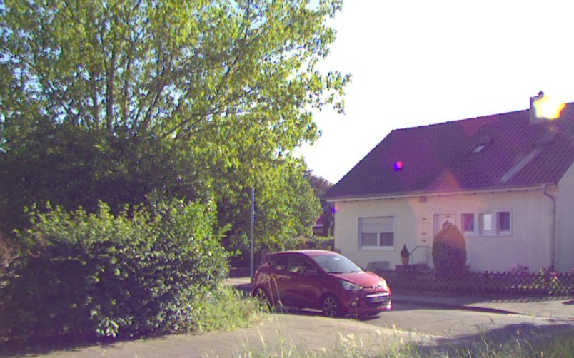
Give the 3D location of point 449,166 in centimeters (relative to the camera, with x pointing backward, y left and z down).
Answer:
(-2888, -650, -44)

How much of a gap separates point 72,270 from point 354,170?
24710 mm

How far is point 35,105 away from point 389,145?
22398 mm

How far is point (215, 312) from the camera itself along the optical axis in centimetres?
1191

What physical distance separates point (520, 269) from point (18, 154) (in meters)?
18.7

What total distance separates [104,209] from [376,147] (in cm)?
2414

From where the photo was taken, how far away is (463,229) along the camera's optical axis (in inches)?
1072

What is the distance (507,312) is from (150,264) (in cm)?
1163

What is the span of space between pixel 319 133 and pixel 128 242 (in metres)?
8.66

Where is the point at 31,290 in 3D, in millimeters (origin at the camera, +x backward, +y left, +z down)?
(-8861, 3275, 1370)

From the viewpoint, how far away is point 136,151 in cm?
1300

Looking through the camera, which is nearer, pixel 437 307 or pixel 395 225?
pixel 437 307

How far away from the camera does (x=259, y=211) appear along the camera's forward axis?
1320 inches

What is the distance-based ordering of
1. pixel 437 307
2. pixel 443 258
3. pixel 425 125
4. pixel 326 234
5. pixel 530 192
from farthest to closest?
pixel 326 234 > pixel 425 125 > pixel 530 192 > pixel 443 258 > pixel 437 307

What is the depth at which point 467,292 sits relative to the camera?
2155 centimetres

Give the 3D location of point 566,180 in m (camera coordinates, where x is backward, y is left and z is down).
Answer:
(-24.64, -9.52, 0.07)

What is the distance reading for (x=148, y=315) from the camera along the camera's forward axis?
1011 centimetres

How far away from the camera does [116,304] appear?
9696 millimetres

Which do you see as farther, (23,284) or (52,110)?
(52,110)

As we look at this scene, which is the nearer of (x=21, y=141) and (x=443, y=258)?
(x=21, y=141)

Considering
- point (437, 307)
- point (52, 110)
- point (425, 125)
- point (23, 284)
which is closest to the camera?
point (23, 284)

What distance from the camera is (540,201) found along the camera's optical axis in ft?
82.1

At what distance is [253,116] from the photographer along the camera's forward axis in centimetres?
1691
